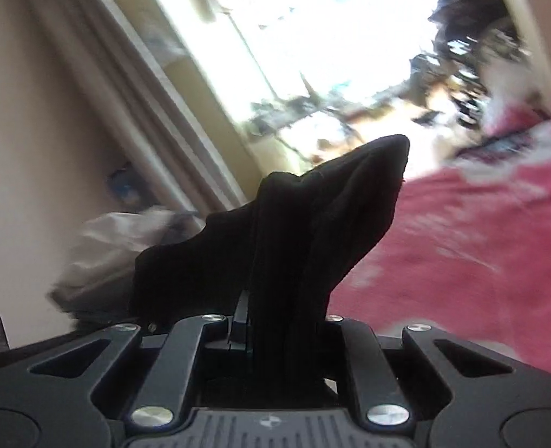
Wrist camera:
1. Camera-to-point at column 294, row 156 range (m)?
2.40 metres
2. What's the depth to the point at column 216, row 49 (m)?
2.09 metres
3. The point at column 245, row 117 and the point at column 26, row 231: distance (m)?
1.27 metres
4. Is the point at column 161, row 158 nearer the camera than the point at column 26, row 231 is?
No
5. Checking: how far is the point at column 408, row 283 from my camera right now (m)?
0.48 metres
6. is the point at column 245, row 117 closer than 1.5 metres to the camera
No
